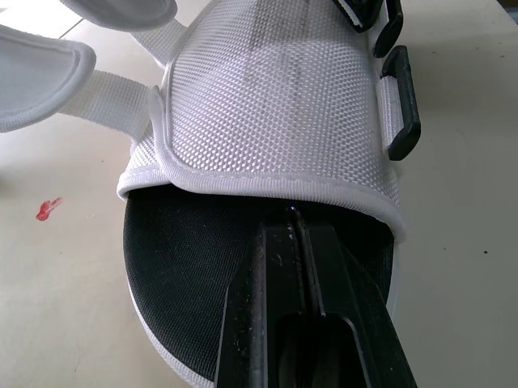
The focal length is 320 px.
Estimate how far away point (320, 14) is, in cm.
10.6
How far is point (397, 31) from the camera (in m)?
0.109
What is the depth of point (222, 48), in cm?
10.9
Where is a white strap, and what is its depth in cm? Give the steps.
Position in the image: (112, 100)
Edges: (101, 124), (119, 77)
Size in the image = sqrt((119 - 101)^2 + (124 - 77)^2) = 50 px
True size: about 1.9 cm
Depth = focal length * true size / size in the image = 320 * 1.9 / 50 = 12.2 cm
